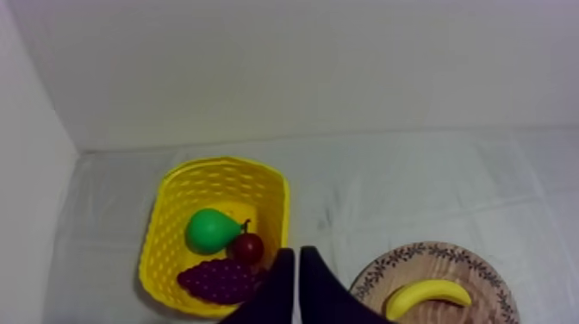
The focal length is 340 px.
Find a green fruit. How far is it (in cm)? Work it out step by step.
Pixel: (212, 231)
Edges: (193, 214), (225, 247)
Size in pixels = √((225 − 193)² + (247 − 214)²) = 46 px
True size ≈ 6.8 cm
Depth = focal length × true size ÷ size in pixels = 340 × 6.8 ÷ 46 = 50.3 cm
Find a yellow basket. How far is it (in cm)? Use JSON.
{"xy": [232, 184], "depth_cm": 52.9}
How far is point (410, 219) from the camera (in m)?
0.572
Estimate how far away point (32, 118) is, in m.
0.451
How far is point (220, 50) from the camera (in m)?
0.511
